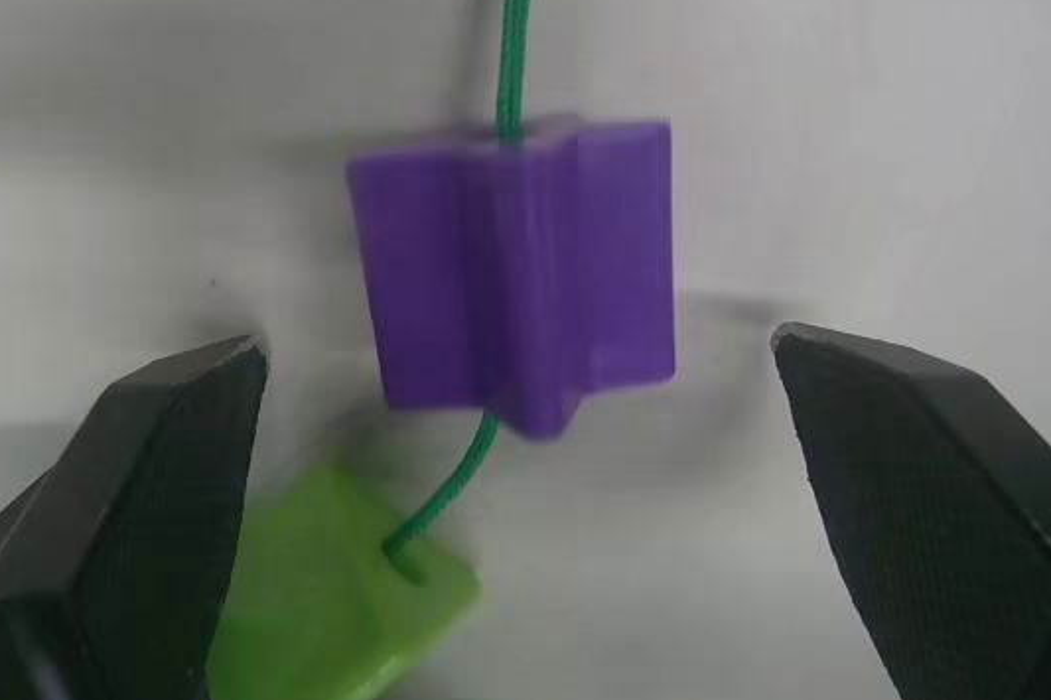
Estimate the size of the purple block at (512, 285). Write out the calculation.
Real size ≈ 3.5 cm
Opposite edges: (372, 309), (671, 260)
Size in pixels = √((671 − 372)² + (309 − 260)²) = 303 px
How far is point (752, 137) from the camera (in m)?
0.10
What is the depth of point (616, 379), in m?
0.09
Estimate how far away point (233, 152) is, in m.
0.10
